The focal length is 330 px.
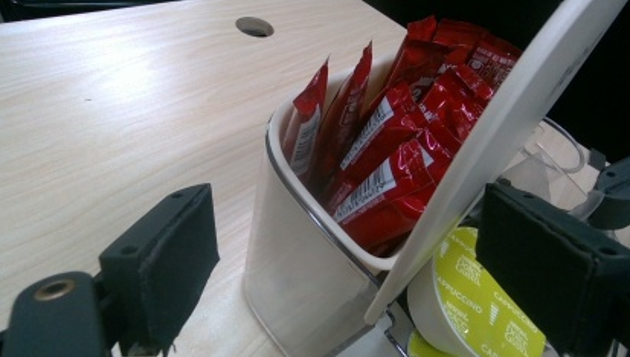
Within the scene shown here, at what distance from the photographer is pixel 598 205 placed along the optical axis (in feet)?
0.456

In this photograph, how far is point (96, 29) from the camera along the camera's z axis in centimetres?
34.4

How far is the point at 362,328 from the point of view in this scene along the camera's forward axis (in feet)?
0.367

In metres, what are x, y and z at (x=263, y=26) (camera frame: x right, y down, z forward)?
(-0.069, -0.201, 0.437)

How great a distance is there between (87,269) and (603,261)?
24.0 centimetres

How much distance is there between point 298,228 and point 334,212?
2.5 cm

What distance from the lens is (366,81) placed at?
0.423 feet

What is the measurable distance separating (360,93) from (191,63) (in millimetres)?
282

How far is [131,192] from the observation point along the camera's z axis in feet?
0.785

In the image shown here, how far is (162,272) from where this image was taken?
6.7 cm

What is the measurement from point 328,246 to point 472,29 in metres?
0.145

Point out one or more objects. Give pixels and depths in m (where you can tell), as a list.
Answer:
- lid (516, 112): 0.056 m
- clear plastic cup (530, 179)

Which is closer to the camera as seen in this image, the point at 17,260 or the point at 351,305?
the point at 351,305

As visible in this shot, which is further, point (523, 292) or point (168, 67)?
point (168, 67)

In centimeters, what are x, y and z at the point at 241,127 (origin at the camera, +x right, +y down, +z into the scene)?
(-6.8, -4.8, 31.0)

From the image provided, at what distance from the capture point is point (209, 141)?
28.9 cm

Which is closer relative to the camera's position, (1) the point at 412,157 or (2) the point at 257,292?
(1) the point at 412,157

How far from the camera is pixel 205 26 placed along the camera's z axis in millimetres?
401
